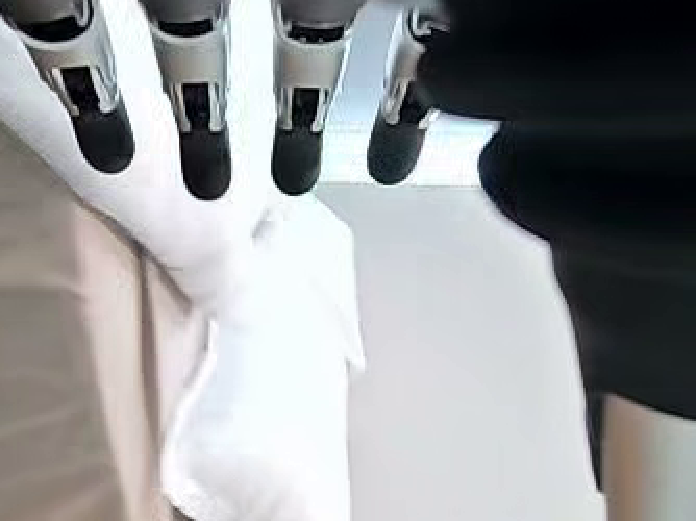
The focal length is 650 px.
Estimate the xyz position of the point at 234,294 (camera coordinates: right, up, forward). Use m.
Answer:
(-0.154, -0.047, 0.867)

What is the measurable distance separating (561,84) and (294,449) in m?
0.82

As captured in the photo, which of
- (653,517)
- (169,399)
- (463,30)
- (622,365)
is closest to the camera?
(463,30)

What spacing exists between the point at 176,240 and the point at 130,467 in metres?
0.23

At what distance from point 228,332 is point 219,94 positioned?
0.77m

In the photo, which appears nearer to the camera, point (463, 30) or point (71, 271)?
point (463, 30)

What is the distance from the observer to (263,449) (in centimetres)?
80.4

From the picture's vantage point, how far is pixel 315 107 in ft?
0.52

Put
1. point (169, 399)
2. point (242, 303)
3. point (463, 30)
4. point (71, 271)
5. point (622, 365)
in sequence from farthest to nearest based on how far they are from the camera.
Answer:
point (242, 303)
point (169, 399)
point (71, 271)
point (622, 365)
point (463, 30)

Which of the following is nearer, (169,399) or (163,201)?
(163,201)

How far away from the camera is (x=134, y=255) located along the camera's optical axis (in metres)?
0.62

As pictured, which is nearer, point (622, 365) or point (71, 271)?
point (622, 365)

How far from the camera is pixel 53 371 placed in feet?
1.80

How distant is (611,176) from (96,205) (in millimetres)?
490

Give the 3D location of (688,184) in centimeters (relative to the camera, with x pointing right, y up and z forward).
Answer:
(4.1, 0.9, 8.5)

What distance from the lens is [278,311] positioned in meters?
1.00

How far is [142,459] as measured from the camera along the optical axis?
653 mm

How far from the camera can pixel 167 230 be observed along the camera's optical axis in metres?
0.59

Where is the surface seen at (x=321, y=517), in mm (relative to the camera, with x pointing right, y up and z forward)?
(-34, -342, 836)

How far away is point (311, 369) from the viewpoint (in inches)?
39.40

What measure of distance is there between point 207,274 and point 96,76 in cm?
61.6

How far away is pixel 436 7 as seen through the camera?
7.3cm
